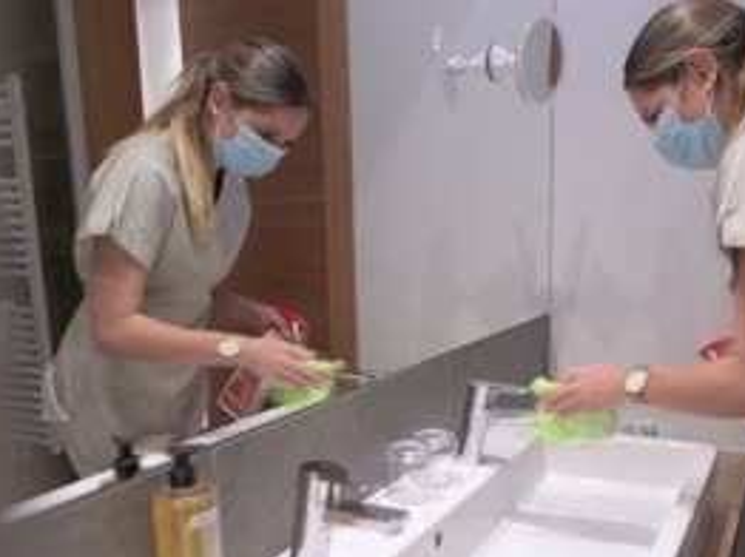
- camera-to-green cleaning cloth near (570, 422) distance: 5.5 feet
- the blue face mask near (689, 140) depth (from camera): 5.2 feet
- real distance the green cleaning cloth near (570, 422) to the blue face mask near (689, 140): 1.6 feet
- the spot at pixel (251, 132) distance from viewpoint: 4.4 feet
